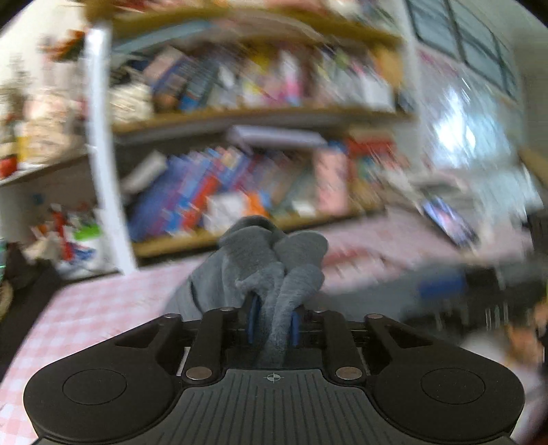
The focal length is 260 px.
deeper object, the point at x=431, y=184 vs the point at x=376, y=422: The point at x=431, y=184
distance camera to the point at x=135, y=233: 557 millimeters
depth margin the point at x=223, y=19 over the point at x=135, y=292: 86 millimeters
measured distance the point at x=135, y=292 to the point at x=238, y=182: 372 millimeters
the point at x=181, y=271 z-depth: 440 millimeters
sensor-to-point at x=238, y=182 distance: 639 millimeters
